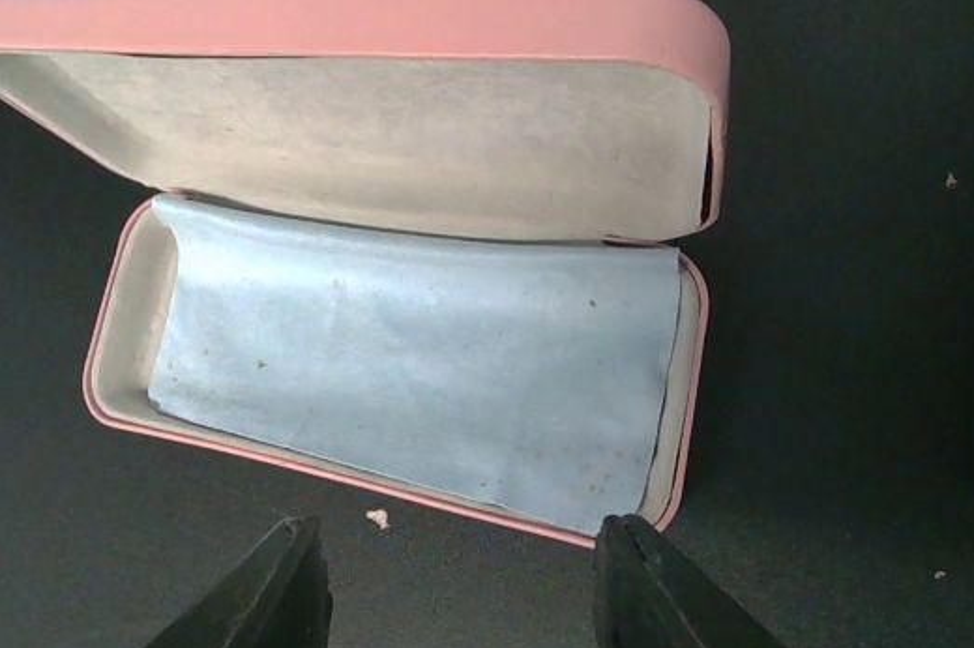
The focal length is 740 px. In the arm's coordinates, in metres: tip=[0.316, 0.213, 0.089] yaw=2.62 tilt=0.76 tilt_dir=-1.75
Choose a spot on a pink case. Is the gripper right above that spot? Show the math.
Pink case: pixel (411, 27)
Where the gripper would land: (559, 527)
Error right in the image ≈ -0.008 m
Error up in the image ≈ 0.081 m
Image right, in the arm's axes = (cos(yaw), sin(yaw)) = (cos(2.62), sin(2.62)) = (-0.867, 0.498)
Image up, in the arm's axes = (-sin(yaw), cos(yaw)) = (-0.498, -0.867)
Move = error right · image right + error up · image up = -0.008 · (-0.867, 0.498) + 0.081 · (-0.498, -0.867) = (-0.033, -0.074) m
Goal = tip + move = (0.316, 0.213) + (-0.033, -0.074) = (0.283, 0.139) m
Distance to move = √((-0.033)² + (-0.074)²) = 0.081 m
Lined up (within 0.02 m)? 0.081 ≥ 0.02, so no
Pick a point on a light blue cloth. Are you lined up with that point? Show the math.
Light blue cloth: pixel (411, 364)
Where the gripper would land: (559, 527)
Error right in the image ≈ -0.039 m
Error up in the image ≈ 0.040 m
Image right, in the arm's axes = (cos(yaw), sin(yaw)) = (cos(2.62), sin(2.62)) = (-0.867, 0.498)
Image up, in the arm's axes = (-sin(yaw), cos(yaw)) = (-0.498, -0.867)
Move = error right · image right + error up · image up = -0.039 · (-0.867, 0.498) + 0.040 · (-0.498, -0.867) = (0.014, -0.054) m
Goal = tip + move = (0.316, 0.213) + (0.014, -0.054) = (0.330, 0.159) m
Distance to move = √(0.014² + (-0.054)²) = 0.056 m
Lined up (within 0.02 m)? 0.056 ≥ 0.02, so no
